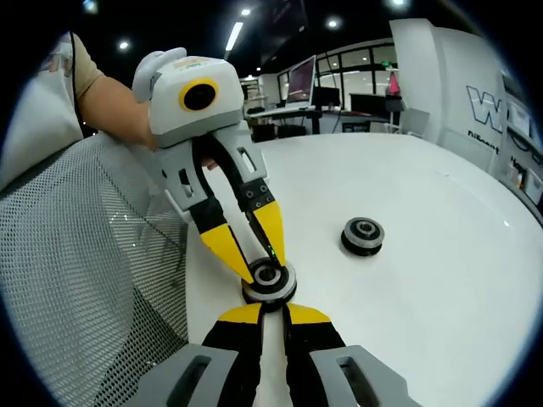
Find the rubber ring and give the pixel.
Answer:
(250, 290)

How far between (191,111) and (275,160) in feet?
1.047

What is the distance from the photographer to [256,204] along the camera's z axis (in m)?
0.129

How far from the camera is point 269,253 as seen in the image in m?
0.136

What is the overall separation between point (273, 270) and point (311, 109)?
698mm

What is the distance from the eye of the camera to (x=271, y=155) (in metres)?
0.435

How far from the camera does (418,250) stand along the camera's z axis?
0.145 m

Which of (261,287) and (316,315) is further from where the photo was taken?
(261,287)

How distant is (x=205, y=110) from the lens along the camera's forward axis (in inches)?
3.83

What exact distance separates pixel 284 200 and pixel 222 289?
0.490 feet

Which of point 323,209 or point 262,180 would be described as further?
point 323,209

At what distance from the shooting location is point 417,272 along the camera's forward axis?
124 mm

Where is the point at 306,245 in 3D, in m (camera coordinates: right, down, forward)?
(0.033, 0.030, 0.175)

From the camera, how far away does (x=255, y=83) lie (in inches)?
156.12

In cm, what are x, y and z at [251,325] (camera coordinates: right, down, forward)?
(-1.0, 5.3, 7.4)

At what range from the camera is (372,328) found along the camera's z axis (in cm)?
9.6

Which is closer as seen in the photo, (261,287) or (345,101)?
(261,287)

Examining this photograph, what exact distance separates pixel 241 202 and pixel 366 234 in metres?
0.116
